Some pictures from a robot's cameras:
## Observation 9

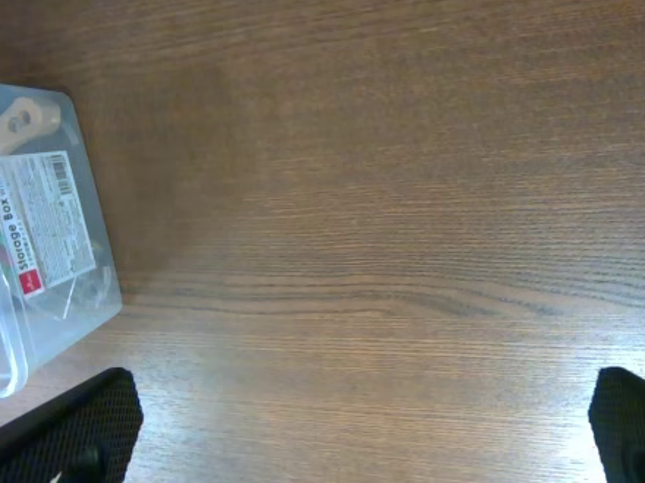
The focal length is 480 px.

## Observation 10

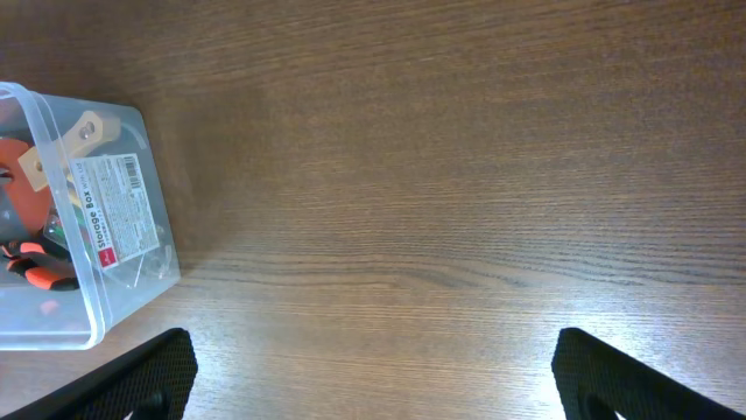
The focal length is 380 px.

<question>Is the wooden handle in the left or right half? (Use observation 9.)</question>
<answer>left</answer>
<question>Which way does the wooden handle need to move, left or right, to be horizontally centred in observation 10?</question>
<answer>right</answer>
